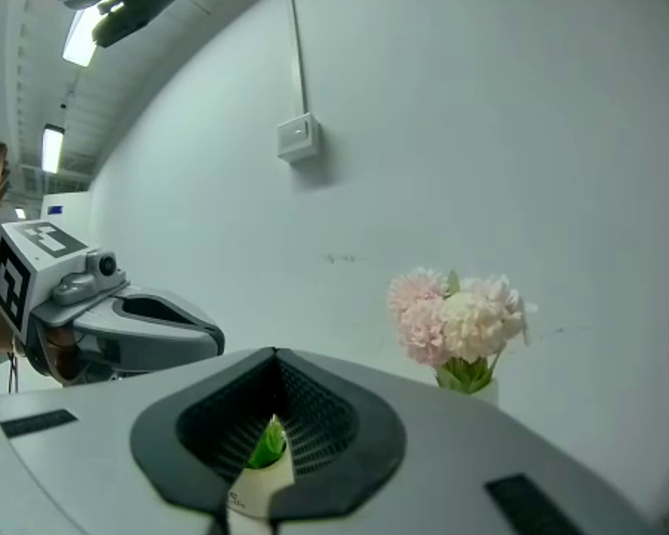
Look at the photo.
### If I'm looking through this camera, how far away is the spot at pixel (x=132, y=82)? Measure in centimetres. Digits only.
104.5

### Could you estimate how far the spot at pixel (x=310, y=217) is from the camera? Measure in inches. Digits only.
18.1

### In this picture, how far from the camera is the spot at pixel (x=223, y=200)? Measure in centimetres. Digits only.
57.5

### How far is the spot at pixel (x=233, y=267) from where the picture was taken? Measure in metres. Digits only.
0.557

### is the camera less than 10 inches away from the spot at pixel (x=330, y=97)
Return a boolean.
false

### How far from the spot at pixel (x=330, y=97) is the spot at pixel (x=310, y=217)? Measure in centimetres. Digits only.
28.6

